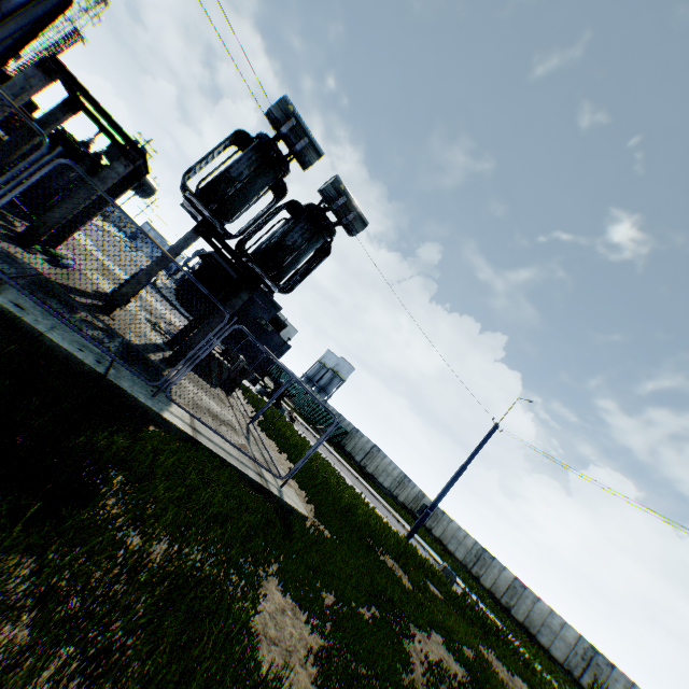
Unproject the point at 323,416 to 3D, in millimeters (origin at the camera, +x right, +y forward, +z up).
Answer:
(-2527, 41469, -8618)

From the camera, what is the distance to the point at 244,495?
20.8 ft

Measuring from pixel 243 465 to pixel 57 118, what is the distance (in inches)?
420

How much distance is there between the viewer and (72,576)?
7.70ft

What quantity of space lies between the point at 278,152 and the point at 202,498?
938cm

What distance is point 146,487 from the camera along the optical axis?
12.8 ft

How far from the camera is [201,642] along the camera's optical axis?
8.94 feet

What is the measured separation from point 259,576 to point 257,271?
27.6 ft

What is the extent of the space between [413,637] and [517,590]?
35.7 m

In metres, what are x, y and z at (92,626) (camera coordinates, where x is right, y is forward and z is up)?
(-1.68, 2.29, -1.88)

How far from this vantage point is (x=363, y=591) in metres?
6.37

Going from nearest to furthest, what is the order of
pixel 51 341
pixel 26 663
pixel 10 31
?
pixel 26 663 → pixel 51 341 → pixel 10 31

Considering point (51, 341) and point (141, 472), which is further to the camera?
point (51, 341)

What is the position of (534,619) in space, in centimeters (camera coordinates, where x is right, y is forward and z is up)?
(1695, 3073, -2454)

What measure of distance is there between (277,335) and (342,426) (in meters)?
14.2

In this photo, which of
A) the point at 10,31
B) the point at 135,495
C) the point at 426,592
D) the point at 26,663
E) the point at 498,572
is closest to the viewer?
the point at 26,663

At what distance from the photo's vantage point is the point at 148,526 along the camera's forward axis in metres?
3.57

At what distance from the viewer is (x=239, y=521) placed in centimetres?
530

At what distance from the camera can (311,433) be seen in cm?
3141

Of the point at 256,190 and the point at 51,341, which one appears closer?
the point at 51,341

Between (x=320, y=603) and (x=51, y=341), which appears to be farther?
(x=51, y=341)

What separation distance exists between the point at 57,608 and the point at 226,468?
456 centimetres

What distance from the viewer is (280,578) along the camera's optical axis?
491cm
